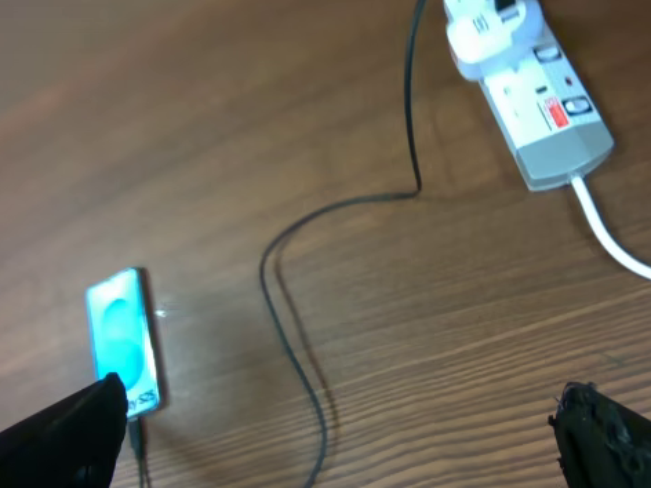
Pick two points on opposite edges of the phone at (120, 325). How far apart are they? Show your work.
Physical size ~ 14.3 cm
Endpoints: (113, 276), (133, 416)
Size in the image = sqrt((133 - 113)**2 + (416 - 276)**2) = 141 px
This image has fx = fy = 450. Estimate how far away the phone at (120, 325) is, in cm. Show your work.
Distance from the camera = focal length * physical size / size in the image = 450 * 14.3 / 141 = 45.6 cm
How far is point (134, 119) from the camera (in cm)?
54.4
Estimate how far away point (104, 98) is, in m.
0.576
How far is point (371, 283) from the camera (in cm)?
37.6
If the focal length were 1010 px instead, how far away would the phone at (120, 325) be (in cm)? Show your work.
Distance from the camera = focal length * physical size / size in the image = 1010 * 14.3 / 141 = 102.4 cm
